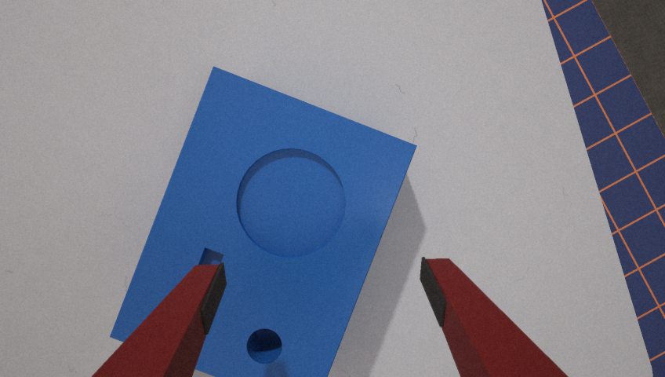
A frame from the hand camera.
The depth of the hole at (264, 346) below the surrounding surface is 2 centimeters.
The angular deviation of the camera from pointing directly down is 1 degree.
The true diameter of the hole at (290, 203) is 5 centimeters.
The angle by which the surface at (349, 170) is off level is 0 degrees.
